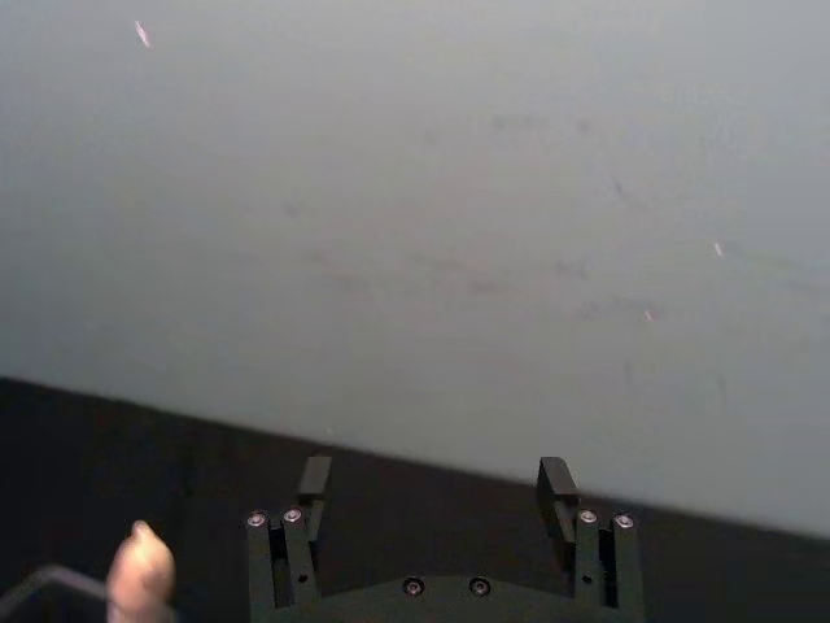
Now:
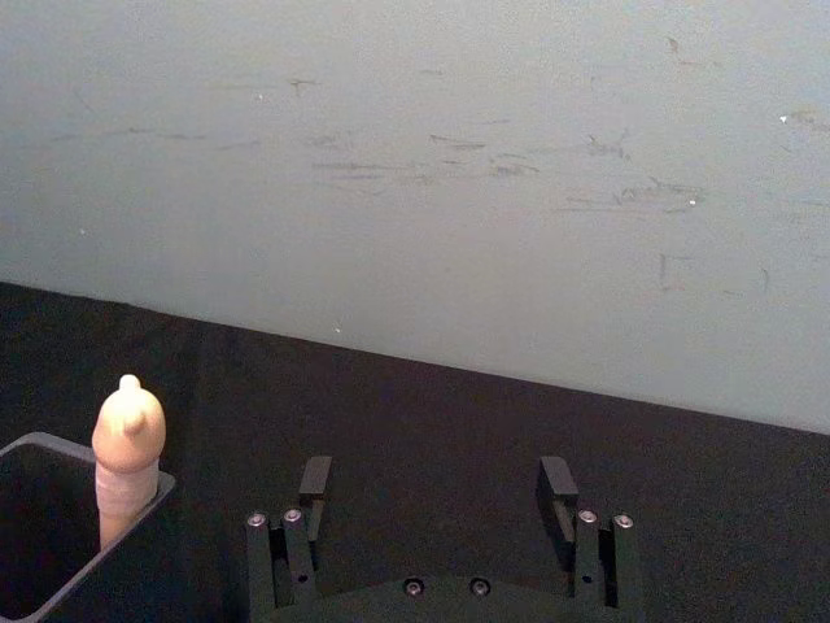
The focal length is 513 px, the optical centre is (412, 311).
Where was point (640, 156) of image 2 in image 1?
[603, 271]
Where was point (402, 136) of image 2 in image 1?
[389, 252]
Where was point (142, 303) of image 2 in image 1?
[142, 398]
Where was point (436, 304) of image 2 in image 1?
[424, 402]
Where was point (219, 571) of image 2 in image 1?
out of view
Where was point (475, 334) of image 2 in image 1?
[462, 431]
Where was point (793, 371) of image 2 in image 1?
[764, 467]
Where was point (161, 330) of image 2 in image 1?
[160, 428]
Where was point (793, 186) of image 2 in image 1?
[742, 299]
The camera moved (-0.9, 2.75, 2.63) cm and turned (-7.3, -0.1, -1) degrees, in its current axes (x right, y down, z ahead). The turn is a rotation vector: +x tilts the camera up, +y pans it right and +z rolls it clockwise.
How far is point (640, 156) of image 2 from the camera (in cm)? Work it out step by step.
Match in image 1: (603, 271)
Lens distortion: small
Without the rotation = (603, 271) rotated by (7.3, 0.1, 1) degrees = (609, 208)
Disparity in y = 208 - 156 = 52 px
Pixels from centre = 208 - 311 = -103 px
Depth = (focal length * move down - pixels from centre * move ahead) / disparity = (513 * 2.75 - (-103) * 2.63) / 52 = (1410.75 - (-270.89)) / 52 = 1681.64 / 52 = 32.3 cm
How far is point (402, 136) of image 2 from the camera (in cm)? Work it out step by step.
Match in image 1: (389, 252)
Lens distortion: small
Without the rotation = (389, 252) rotated by (7.3, 0.1, 1) degrees = (391, 184)
Disparity in y = 184 - 136 = 48 px
Pixels from centre = 184 - 311 = -127 px
Depth = (focal length * move down - pixels from centre * move ahead) / disparity = (513 * 2.75 - (-127) * 2.63) / 48 = (1410.75 - (-334.01)) / 48 = 1744.76 / 48 = 36.3 cm
